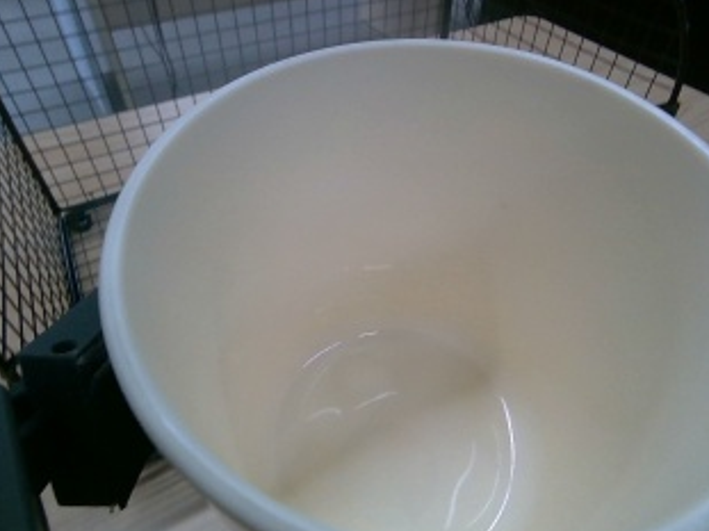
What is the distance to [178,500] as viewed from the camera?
0.217 metres

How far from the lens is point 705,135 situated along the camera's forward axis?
41.8 centimetres

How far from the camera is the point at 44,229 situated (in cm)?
29.6

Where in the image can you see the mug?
(468,299)

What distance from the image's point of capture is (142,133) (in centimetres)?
42.5

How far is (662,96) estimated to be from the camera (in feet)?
1.565

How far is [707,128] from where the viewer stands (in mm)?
426

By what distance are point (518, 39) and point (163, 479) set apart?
1.861 ft

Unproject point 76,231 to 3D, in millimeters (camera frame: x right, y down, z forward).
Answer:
(-189, -23, 336)

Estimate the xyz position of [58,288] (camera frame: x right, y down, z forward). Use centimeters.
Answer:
(-16.5, 1.3, 27.6)

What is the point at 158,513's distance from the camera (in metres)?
0.214

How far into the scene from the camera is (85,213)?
1.134ft
